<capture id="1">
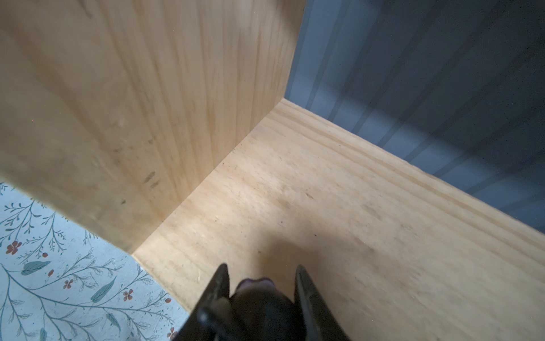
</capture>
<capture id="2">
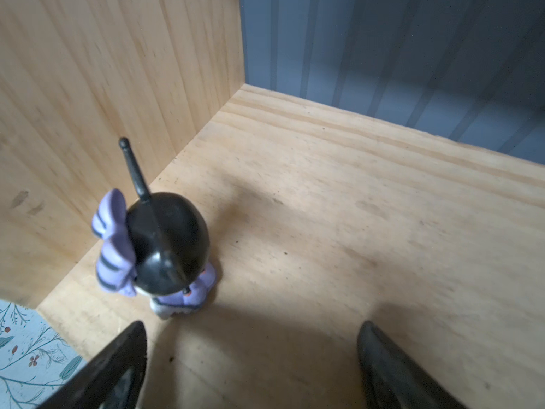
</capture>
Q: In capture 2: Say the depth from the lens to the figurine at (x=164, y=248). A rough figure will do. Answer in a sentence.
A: The photo places the figurine at (x=164, y=248) at a depth of 7 centimetres.
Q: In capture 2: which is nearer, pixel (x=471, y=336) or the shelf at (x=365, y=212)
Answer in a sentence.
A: Between pixel (x=471, y=336) and the shelf at (x=365, y=212), the one closer to the camera is pixel (x=471, y=336).
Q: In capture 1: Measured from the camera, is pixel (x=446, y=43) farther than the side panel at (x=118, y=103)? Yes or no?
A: Yes
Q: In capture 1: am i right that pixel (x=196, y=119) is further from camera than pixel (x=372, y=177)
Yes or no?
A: No
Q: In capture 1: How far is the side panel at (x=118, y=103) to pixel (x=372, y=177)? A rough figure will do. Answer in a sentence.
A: A string stretched from the side panel at (x=118, y=103) to pixel (x=372, y=177) would measure 19 centimetres.
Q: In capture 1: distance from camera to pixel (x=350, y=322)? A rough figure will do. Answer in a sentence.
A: The distance between the camera and pixel (x=350, y=322) comes out to 11 centimetres.
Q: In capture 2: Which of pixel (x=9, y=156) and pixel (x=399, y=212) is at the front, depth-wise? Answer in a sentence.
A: Comparing pixel (x=9, y=156) and pixel (x=399, y=212), the smaller distance from the camera belongs to pixel (x=9, y=156).
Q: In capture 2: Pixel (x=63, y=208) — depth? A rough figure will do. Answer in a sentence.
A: Looking through the camera, pixel (x=63, y=208) is about 10 centimetres away.
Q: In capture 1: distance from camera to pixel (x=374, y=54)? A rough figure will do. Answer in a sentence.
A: The estimated depth of pixel (x=374, y=54) from the camera is 31 centimetres.
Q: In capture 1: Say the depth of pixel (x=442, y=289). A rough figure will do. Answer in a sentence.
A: Looking through the camera, pixel (x=442, y=289) is about 13 centimetres away.
